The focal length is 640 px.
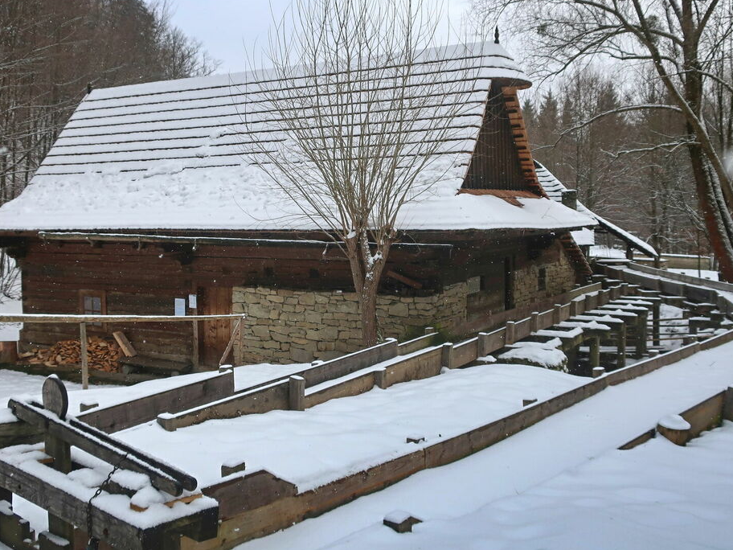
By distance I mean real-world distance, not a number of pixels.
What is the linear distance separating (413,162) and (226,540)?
6141 millimetres

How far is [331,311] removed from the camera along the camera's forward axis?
10599mm

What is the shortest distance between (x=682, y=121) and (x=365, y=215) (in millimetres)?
21191

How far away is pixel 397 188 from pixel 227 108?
6788mm

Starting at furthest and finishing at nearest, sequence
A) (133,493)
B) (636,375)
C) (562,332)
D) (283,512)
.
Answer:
(562,332) > (636,375) > (283,512) > (133,493)

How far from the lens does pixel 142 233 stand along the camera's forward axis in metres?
11.5

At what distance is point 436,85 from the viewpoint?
1116 cm

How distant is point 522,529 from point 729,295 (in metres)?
12.6

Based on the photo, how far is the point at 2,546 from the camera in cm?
263

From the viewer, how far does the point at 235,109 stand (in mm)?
13681

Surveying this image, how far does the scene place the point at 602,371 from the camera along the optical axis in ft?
22.5

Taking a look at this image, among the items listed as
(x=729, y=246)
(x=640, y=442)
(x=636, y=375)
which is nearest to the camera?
(x=640, y=442)

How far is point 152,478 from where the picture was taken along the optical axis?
7.35 ft

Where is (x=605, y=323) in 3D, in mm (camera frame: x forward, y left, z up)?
(10976, -4079, -826)

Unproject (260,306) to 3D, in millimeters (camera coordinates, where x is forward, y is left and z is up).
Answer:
(11209, 1874, -556)

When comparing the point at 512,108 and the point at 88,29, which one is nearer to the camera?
the point at 512,108

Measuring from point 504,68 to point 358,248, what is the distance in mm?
4750

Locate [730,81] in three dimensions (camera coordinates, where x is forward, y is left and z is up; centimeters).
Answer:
(1923, -1091, 581)

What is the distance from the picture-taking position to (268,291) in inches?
438

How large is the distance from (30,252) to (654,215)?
2642cm

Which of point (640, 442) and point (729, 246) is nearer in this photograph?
point (640, 442)

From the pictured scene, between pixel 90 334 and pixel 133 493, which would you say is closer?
pixel 133 493

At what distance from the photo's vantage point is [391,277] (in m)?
10.3
